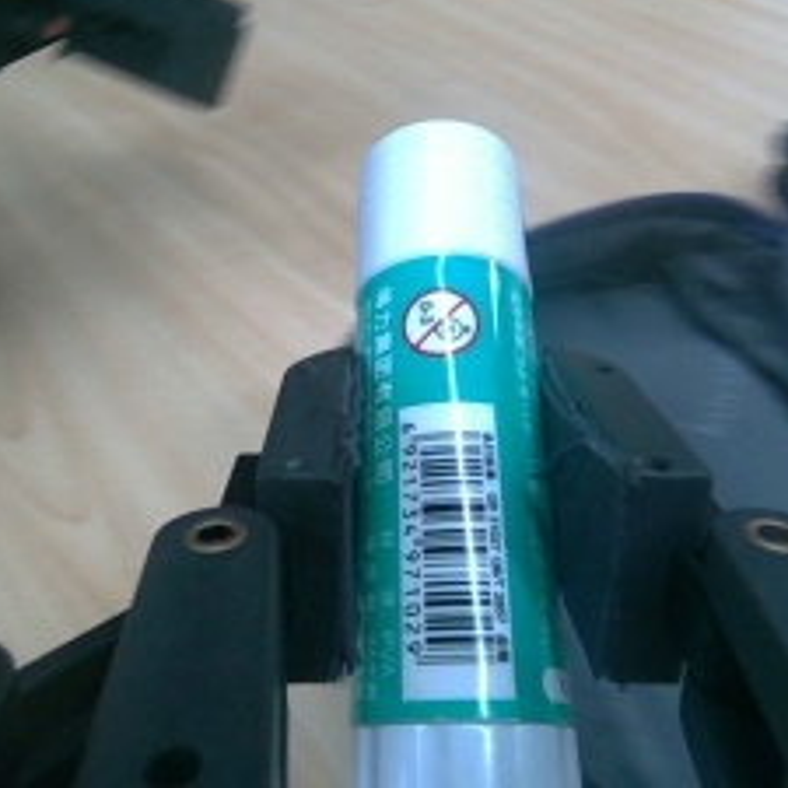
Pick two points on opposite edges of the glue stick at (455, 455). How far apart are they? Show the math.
Real span ~ 2.0 cm
Opposite edges: (365, 455), (541, 455)
Span in pixels = 541 - 365 = 176 px
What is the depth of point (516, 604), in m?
0.08
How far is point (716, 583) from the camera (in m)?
0.07
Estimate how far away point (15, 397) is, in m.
0.23
